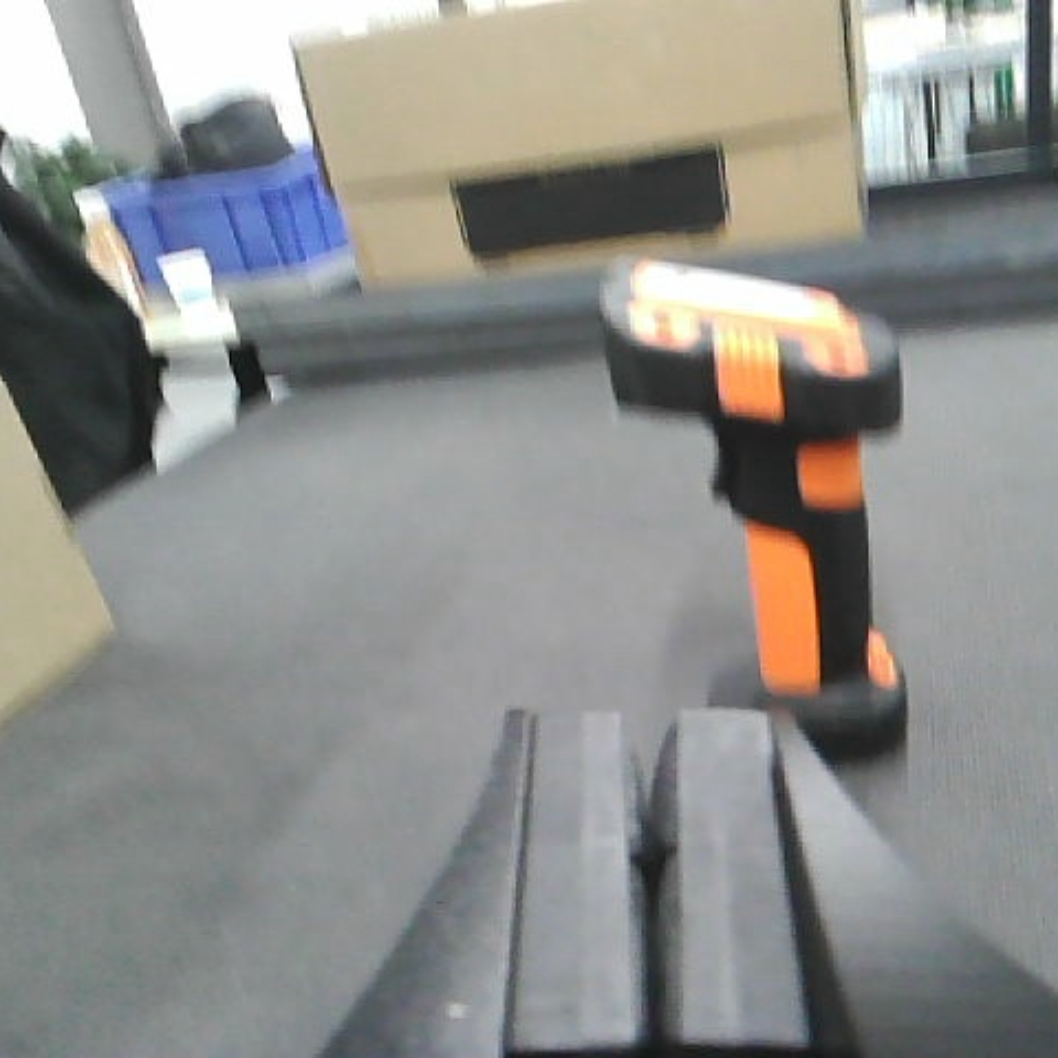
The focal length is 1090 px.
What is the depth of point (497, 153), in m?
1.000
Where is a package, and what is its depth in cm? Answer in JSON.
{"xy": [23, 605], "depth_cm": 56.5}
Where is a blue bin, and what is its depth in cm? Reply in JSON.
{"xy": [263, 221], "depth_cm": 187.6}
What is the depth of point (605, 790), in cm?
9.7
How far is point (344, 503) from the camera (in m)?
0.758
